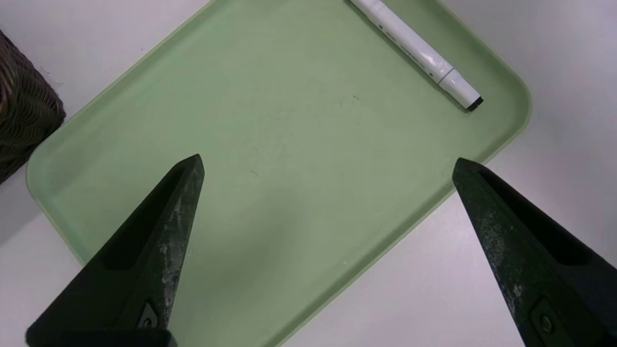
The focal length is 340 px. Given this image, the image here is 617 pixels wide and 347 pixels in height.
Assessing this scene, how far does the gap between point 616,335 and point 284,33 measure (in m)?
0.305

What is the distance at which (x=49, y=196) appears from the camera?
29.7 centimetres

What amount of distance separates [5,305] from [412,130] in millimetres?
389

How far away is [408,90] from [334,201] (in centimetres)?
11.7

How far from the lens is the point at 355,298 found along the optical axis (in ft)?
0.902

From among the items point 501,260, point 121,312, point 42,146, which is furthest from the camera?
point 42,146

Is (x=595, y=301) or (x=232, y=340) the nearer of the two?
(x=595, y=301)

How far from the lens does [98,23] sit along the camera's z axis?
0.325 metres

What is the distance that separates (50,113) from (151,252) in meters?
0.286

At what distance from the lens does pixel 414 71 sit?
0.299 metres

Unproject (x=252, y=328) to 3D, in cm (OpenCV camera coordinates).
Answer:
(-4.6, 12.8, 27.4)

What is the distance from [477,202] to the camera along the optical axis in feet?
0.350

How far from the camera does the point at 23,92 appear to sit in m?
0.243

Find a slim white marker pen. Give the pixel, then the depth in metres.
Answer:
(416, 47), 0.286 metres

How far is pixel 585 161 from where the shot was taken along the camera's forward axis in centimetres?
28.1

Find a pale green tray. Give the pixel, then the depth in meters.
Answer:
(126, 144), 0.303 meters

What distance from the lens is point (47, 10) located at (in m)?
0.329

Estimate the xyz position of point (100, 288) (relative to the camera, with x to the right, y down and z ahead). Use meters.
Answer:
(-0.043, 0.024, 0.068)

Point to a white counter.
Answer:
[569, 66]

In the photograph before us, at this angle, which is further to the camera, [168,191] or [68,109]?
[68,109]
